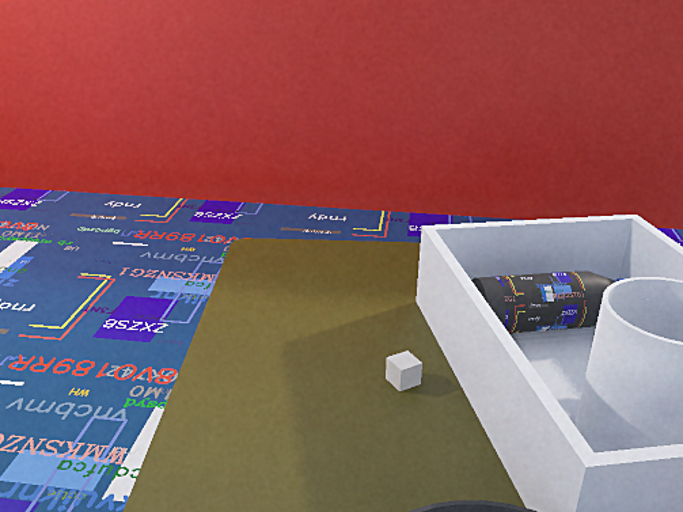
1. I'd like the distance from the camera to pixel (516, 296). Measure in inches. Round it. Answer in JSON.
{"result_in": 22}
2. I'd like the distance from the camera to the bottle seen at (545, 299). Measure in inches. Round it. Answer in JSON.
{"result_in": 22}
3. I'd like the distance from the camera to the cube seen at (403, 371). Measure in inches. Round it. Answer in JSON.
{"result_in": 20}
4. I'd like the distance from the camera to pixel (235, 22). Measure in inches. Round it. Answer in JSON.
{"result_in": 35}
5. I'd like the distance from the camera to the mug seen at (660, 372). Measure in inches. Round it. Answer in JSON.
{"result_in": 16}
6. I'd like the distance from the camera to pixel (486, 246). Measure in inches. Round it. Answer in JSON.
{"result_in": 24}
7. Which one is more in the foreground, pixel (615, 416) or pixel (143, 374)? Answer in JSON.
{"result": "pixel (615, 416)"}
